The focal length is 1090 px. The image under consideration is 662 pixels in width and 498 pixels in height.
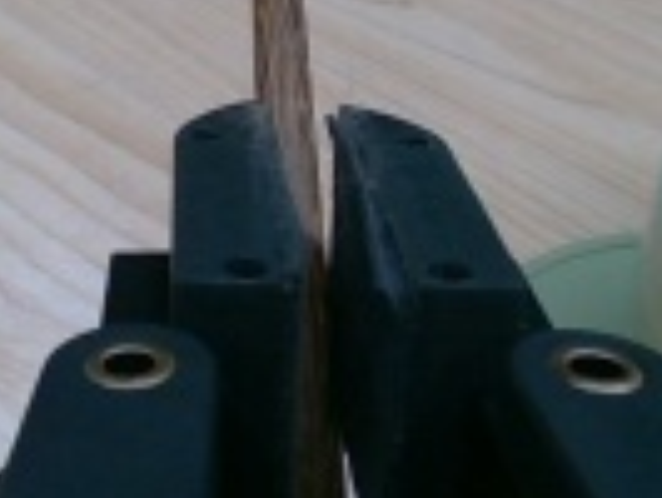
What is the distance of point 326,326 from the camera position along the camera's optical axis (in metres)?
0.10

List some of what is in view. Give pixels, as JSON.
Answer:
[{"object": "chopstick", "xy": [281, 17]}]

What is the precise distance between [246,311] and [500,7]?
27.3 centimetres

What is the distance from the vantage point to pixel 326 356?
0.315 feet

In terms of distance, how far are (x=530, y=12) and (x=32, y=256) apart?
0.18 metres

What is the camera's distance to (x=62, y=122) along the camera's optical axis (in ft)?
0.85

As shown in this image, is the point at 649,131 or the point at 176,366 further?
the point at 649,131

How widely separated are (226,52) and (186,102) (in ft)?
0.08

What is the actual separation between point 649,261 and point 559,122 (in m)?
0.13

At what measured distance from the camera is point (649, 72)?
0.32 meters

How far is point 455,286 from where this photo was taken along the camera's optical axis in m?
0.08

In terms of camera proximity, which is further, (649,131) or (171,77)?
(649,131)

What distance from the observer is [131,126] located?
26.4 centimetres

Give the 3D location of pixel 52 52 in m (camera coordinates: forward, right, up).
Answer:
(0.278, -0.074, 0.052)

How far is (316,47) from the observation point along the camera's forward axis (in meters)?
0.30

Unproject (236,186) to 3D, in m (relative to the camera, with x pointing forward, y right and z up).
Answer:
(0.091, -0.008, 0.005)

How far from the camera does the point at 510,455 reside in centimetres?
7.5
